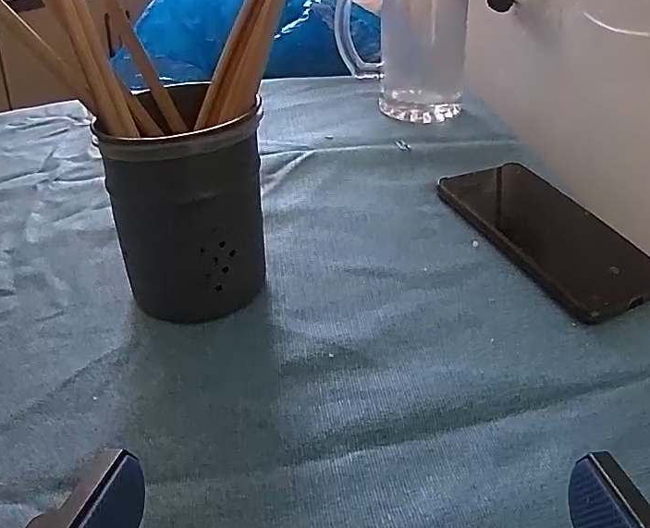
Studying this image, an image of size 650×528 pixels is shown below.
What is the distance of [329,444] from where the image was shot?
0.720 ft

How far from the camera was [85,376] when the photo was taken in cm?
25.0

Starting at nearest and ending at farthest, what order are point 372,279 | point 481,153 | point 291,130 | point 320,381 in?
1. point 320,381
2. point 372,279
3. point 481,153
4. point 291,130

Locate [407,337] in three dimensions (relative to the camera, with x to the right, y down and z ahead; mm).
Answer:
(40, 35, 271)

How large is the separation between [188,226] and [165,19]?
0.647 meters

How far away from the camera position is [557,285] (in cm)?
29.2

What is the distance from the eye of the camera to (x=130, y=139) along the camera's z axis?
0.746 ft

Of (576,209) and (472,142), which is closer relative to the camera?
(576,209)

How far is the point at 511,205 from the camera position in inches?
14.24

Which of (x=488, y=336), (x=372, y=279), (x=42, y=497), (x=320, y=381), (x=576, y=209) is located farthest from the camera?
(x=576, y=209)

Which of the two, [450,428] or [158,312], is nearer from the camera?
[450,428]

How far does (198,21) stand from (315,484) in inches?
30.35

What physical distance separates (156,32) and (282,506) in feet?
2.476

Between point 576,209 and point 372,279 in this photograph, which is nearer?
point 372,279

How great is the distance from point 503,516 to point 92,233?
29.8 centimetres

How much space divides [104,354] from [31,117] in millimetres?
421

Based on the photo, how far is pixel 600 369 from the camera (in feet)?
0.813

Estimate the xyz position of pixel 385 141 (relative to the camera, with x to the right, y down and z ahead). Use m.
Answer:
(0.049, -0.101, 0.460)

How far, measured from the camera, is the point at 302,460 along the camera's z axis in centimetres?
21.2

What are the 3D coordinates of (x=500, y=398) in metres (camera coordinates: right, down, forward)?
(0.077, 0.059, 0.237)

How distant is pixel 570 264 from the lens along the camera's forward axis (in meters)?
0.306

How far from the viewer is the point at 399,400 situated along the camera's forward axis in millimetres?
237
